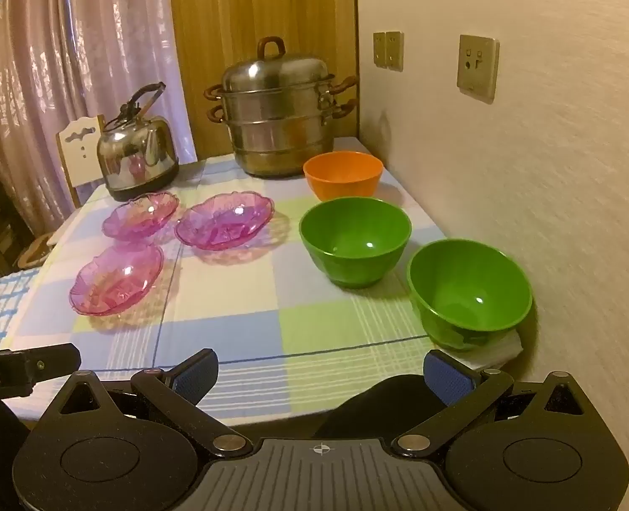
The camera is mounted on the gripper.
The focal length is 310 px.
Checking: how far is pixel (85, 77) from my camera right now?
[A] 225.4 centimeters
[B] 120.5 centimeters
B
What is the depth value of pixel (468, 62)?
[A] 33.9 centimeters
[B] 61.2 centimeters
A
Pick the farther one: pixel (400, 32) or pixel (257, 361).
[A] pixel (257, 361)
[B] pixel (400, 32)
B
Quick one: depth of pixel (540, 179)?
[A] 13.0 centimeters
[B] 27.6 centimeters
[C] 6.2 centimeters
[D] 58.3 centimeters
B
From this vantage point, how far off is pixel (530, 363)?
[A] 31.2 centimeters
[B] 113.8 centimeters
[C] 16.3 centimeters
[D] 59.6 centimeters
A
